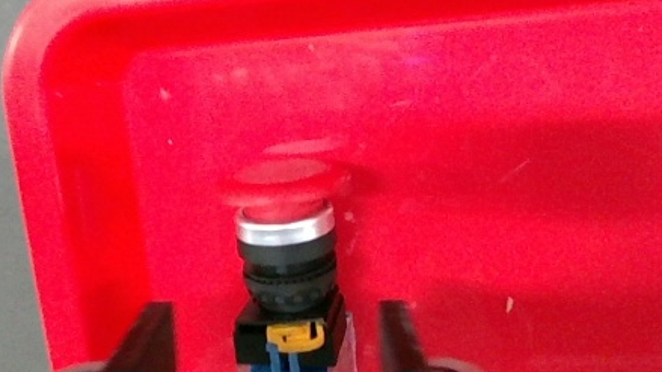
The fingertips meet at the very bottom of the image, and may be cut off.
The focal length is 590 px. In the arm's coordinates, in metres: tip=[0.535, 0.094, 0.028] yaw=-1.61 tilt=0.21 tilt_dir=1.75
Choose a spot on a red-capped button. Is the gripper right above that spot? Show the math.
Red-capped button: at (287, 264)
Going straight down, the gripper lands at: (278, 353)
Offset right in the image ≈ 0.001 m
Offset up in the image ≈ 0.025 m
Image right, in the arm's axes = (cos(yaw), sin(yaw)) = (cos(-1.61), sin(-1.61)) = (-0.039, -0.999)
Image up, in the arm's axes = (-sin(yaw), cos(yaw)) = (0.999, -0.039)
Move = offset right * image right + offset up * image up = 0.001 * (-0.039, -0.999) + 0.025 * (0.999, -0.039) = (0.025, -0.002) m
Goal = tip + move = (0.535, 0.094) + (0.025, -0.002) = (0.560, 0.092) m
Distance to move = sqrt(0.025^2 + (-0.002)^2) = 0.025 m
Lined up (within 0.02 m)? 0.025 >= 0.02, so no
